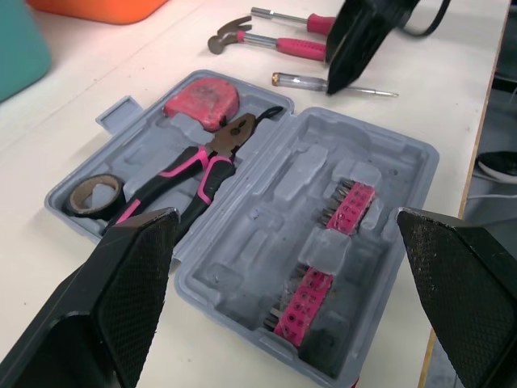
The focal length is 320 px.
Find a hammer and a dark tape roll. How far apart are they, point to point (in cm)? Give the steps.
Hammer: pixel (232, 32), depth ≈ 39.9 cm
Dark tape roll: pixel (74, 206), depth ≈ 24.5 cm
Gap in the image plane ≈ 23.9 cm
Depth gap = 39.9 - 24.5 = 15.4 cm
Straight-line distance = sqrt(gap in the image plane^2 + depth gap^2) = sqrt(23.9^2 + 15.4^2) = 28.4 cm
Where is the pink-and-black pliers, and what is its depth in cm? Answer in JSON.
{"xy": [212, 158], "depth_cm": 26.5}
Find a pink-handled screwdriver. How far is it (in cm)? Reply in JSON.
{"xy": [318, 24], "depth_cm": 40.2}
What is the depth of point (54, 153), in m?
0.303
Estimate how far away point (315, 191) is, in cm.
24.9
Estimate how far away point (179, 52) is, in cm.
40.0
